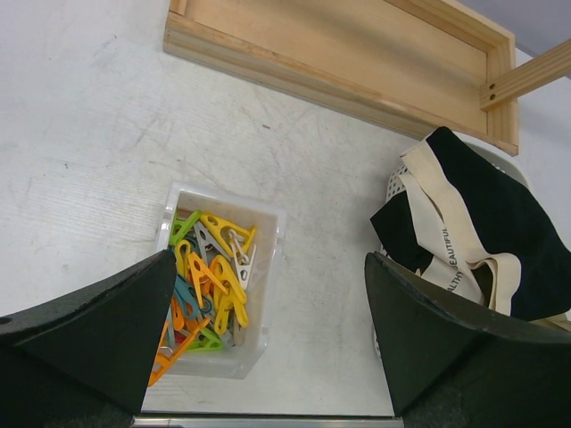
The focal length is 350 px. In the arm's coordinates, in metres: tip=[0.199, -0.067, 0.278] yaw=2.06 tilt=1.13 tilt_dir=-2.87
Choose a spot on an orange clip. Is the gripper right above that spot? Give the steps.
Orange clip: at (199, 269)
Where the gripper would land: (191, 274)
Gap right in the image: about 0.010 m
Gap up in the image: about 0.005 m
Image right, in the arm's axes = (cos(yaw), sin(yaw)) = (cos(2.06), sin(2.06)) = (-0.470, 0.883)
Image up, in the arm's axes = (-sin(yaw), cos(yaw)) = (-0.883, -0.470)
Move = gap right * image right + gap up * image up = 0.010 * (-0.470, 0.883) + 0.005 * (-0.883, -0.470) = (-0.009, 0.006) m
New position = tip + move = (0.199, -0.067) + (-0.009, 0.006) = (0.190, -0.061) m
Distance to move = sqrt((-0.009)^2 + 0.006^2) = 0.011 m
Lined up (within 0.02 m)? 0.011 < 0.02, so yes
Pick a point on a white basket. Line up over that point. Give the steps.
White basket: at (233, 363)
Where the gripper would land: (191, 274)
Gap right in the image: about 0.047 m
Gap up in the image: about -0.088 m
Image right, in the arm's axes = (cos(yaw), sin(yaw)) = (cos(2.06), sin(2.06)) = (-0.470, 0.883)
Image up, in the arm's axes = (-sin(yaw), cos(yaw)) = (-0.883, -0.470)
Move = gap right * image right + gap up * image up = 0.047 * (-0.470, 0.883) + (-0.088) * (-0.883, -0.470) = (0.056, 0.083) m
New position = tip + move = (0.199, -0.067) + (0.056, 0.083) = (0.255, 0.016) m
Distance to move = sqrt(0.056^2 + 0.083^2) = 0.100 m
Lined up before moving (within 0.02 m)? 0.100 >= 0.02, so no
